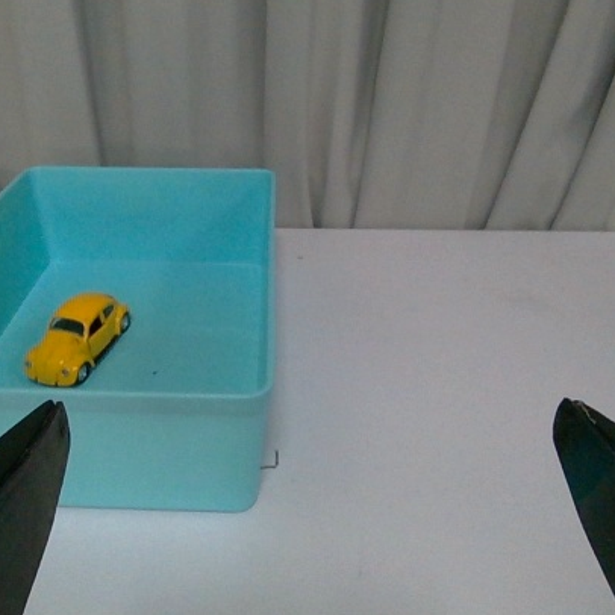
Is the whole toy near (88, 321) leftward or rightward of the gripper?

left

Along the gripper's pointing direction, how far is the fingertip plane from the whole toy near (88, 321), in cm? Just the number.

29.8

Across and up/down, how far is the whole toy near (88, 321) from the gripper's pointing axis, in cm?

left 12.7 and down 18.5

